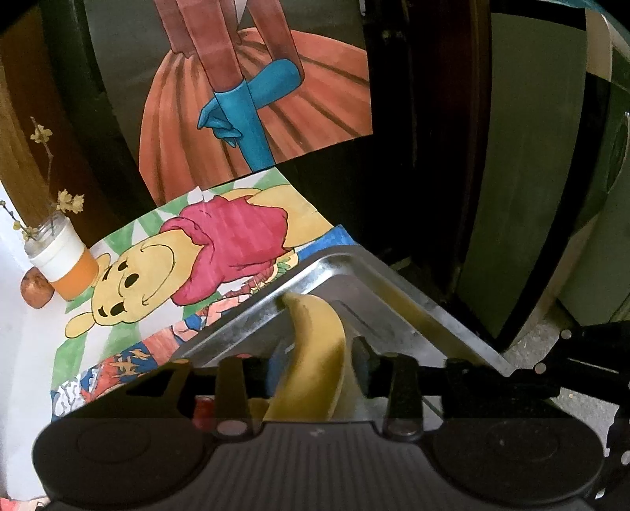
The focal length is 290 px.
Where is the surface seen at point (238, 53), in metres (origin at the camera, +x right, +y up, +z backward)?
(-0.165, 0.454, -0.464)

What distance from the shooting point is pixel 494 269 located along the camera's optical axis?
2.295 ft

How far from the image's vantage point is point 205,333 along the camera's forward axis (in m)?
0.220

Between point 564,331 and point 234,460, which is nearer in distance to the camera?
point 234,460

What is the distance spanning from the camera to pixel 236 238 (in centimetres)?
32.4

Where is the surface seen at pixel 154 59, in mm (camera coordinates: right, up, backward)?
(-323, 422, -393)

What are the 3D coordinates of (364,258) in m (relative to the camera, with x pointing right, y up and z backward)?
(0.038, 0.011, -0.236)

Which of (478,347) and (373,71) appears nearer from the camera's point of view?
(478,347)

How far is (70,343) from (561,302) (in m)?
1.311

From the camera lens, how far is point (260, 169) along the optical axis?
2.176 feet

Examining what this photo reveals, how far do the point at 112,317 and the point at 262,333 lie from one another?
195 millimetres

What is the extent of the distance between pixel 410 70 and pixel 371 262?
0.686 metres

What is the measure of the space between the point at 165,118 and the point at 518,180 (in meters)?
0.767

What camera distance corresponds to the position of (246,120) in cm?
57.2

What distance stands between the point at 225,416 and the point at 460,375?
0.238 ft

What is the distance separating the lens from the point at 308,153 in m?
0.692

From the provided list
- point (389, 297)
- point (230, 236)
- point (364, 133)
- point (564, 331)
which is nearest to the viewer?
point (564, 331)

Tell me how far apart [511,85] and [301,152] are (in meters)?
0.519

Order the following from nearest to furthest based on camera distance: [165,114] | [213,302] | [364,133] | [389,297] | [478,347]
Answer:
1. [478,347]
2. [389,297]
3. [213,302]
4. [165,114]
5. [364,133]

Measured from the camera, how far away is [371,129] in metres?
0.724

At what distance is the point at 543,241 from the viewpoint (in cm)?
50.5

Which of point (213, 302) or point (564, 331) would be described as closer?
point (564, 331)

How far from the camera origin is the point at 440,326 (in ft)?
0.609
